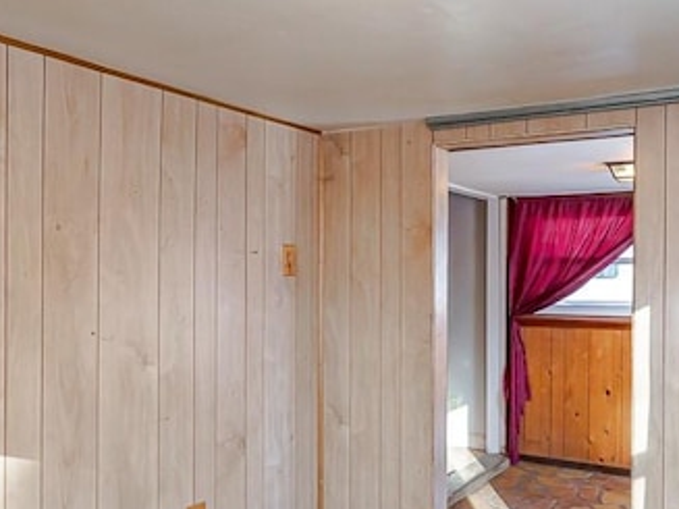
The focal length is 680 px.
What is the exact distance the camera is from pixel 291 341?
3.24 m

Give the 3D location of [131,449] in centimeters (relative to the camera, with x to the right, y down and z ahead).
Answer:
(-74, 71, 254)

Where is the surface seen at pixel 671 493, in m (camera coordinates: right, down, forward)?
(1.27, 0.92, 2.44)

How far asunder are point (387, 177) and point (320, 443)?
1.35 m

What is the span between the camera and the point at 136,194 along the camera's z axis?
2595 millimetres

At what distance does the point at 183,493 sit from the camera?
2707 mm

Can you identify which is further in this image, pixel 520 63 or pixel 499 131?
pixel 499 131

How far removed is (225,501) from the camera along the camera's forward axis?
2875 mm

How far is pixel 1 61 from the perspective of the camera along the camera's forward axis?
2.23 meters

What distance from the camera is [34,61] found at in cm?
231

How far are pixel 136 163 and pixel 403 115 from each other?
1.15 metres

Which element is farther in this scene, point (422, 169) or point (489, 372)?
point (489, 372)

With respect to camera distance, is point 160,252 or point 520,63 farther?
point 160,252

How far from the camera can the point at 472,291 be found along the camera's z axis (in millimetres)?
5458

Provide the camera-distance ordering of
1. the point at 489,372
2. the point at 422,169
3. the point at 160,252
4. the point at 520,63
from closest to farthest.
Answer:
the point at 520,63
the point at 160,252
the point at 422,169
the point at 489,372

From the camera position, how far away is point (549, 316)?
5.22 m

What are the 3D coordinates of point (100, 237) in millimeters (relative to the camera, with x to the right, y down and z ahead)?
(-808, -50, 2481)

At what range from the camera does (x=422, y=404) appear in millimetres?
3094

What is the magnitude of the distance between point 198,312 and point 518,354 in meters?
3.17

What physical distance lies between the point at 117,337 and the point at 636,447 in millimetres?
2003

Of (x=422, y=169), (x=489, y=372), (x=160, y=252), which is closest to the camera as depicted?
(x=160, y=252)

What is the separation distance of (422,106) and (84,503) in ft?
6.43

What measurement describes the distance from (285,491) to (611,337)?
291 cm
